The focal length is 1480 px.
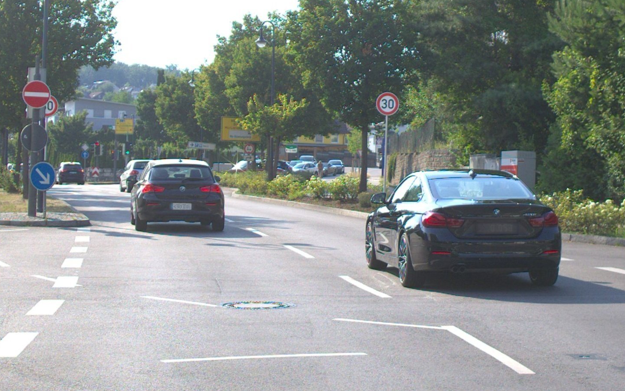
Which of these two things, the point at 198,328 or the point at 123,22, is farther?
the point at 123,22

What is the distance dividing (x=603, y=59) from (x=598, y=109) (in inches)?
45.5

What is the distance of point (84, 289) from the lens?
16.7 meters

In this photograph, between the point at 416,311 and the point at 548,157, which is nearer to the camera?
the point at 416,311

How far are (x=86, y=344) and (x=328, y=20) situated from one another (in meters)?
30.4

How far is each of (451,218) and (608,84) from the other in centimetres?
1726

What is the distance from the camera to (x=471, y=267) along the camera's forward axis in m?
16.4

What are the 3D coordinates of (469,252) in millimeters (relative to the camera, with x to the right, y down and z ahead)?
(1695, 615, 16050)

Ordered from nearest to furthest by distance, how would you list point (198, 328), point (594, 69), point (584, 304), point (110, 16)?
point (198, 328) → point (584, 304) → point (594, 69) → point (110, 16)

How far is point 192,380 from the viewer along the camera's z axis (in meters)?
9.92

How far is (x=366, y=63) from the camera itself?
130 ft

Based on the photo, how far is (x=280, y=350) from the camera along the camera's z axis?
11.4m

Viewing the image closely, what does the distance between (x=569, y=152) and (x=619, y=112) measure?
2294 millimetres

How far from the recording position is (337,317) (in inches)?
553

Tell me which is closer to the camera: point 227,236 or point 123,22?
point 227,236

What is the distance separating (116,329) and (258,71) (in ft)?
179

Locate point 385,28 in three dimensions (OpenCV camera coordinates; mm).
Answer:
(1972, -4457, 39834)

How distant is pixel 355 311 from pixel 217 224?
1767 cm

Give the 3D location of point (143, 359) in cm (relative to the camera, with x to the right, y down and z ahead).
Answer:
(-125, 121, 1100)

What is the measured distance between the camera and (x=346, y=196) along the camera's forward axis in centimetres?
4496

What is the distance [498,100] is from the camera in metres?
38.8

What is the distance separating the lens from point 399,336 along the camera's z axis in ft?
41.1

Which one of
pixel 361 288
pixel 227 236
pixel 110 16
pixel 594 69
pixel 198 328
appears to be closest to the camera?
pixel 198 328
